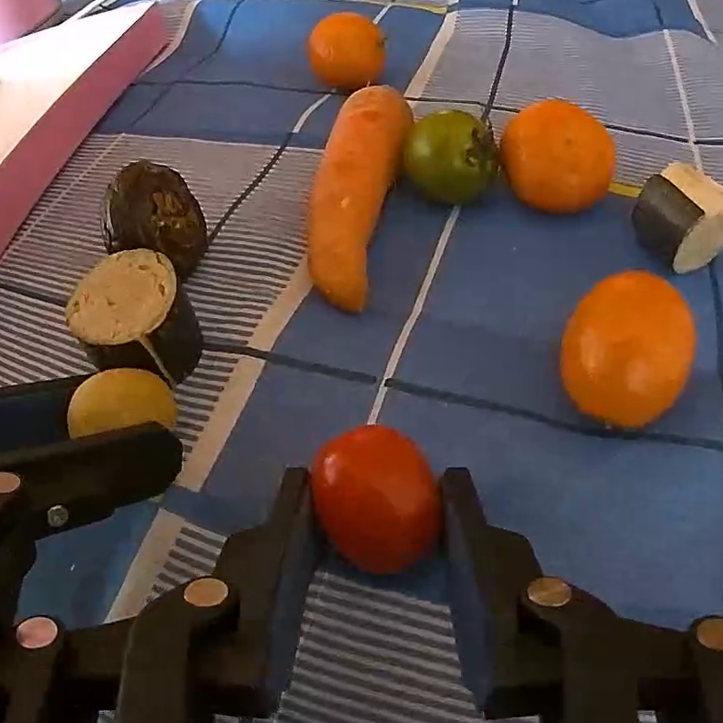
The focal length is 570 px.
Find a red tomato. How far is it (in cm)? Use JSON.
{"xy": [377, 497], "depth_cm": 10.3}
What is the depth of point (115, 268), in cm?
14.9
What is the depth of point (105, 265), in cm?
15.0
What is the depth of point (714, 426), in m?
0.13
